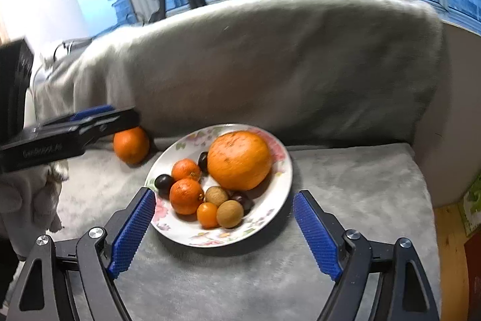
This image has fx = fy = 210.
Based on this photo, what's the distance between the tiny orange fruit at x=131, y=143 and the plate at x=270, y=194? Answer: 22.4cm
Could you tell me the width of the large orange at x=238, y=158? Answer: 7.0cm
